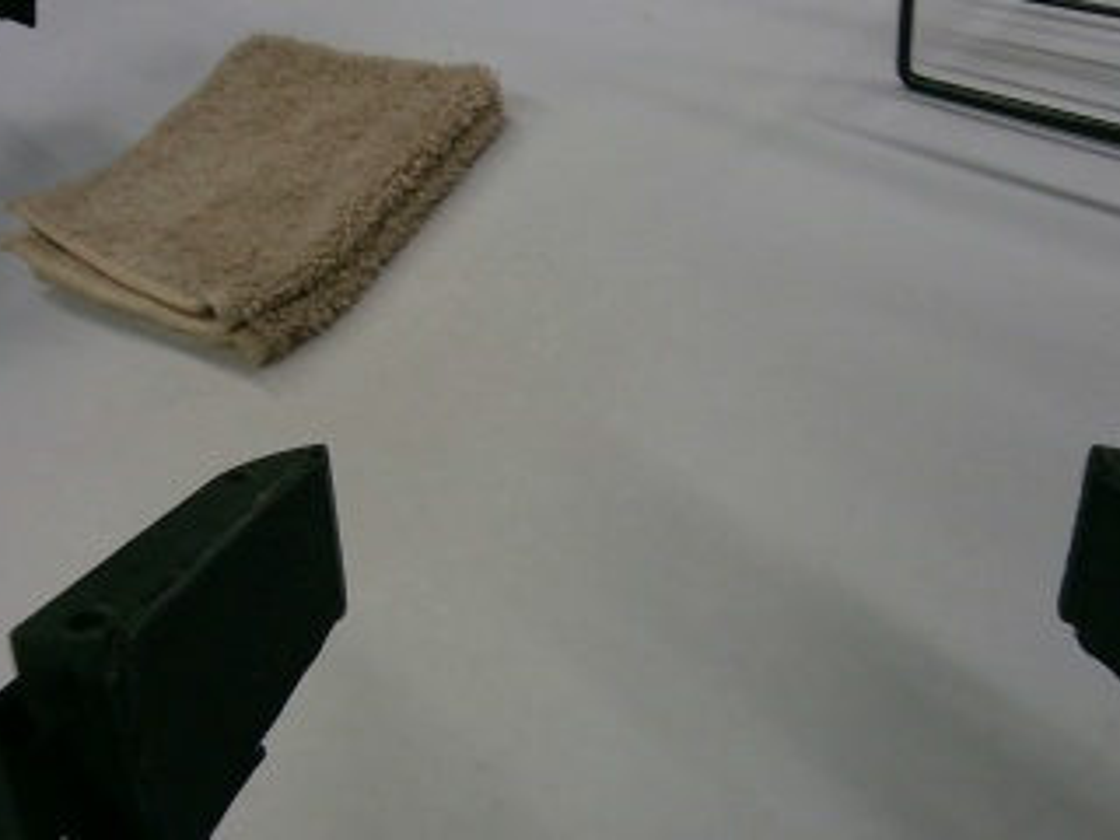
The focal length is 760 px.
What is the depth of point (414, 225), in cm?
23.7
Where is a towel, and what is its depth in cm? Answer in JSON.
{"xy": [229, 236], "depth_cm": 22.9}
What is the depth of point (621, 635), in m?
0.150
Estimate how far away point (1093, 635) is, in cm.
8.7
